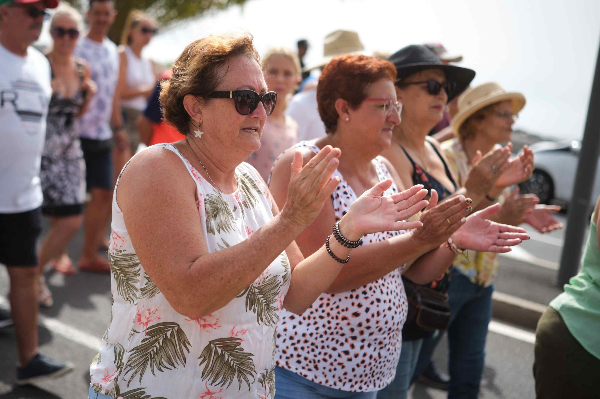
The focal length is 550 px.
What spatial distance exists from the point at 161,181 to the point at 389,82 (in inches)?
52.3

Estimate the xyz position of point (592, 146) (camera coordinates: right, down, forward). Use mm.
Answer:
(3022, -549, 5641)

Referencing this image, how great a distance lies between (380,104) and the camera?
250 cm

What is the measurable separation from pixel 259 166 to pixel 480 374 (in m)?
2.00

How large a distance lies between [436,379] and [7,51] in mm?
3790

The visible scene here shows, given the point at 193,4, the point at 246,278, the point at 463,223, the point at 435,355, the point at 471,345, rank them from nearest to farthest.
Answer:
the point at 246,278 < the point at 463,223 < the point at 471,345 < the point at 435,355 < the point at 193,4

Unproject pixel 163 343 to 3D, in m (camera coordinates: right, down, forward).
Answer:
(-0.42, 0.45, 1.70)

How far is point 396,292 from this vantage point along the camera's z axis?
2.49 meters

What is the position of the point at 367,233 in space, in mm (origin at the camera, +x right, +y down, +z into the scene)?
(238, 121, 1922)

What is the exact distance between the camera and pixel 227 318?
1752 millimetres

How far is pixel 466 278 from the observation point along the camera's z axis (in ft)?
11.2

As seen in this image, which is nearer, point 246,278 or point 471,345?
point 246,278

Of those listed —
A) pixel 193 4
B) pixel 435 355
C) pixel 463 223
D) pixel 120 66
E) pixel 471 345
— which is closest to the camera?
pixel 463 223

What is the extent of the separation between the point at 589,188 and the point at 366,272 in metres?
4.48

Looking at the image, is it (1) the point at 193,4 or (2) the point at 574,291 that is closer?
(2) the point at 574,291

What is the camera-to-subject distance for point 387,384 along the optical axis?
244 centimetres

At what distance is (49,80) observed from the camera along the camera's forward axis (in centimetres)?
384

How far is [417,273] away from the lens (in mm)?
2771

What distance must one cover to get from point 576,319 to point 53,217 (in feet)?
14.2

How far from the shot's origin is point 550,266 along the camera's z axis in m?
7.30

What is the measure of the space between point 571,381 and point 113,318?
190cm

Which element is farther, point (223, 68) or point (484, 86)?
point (484, 86)

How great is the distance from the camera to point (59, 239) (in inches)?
192
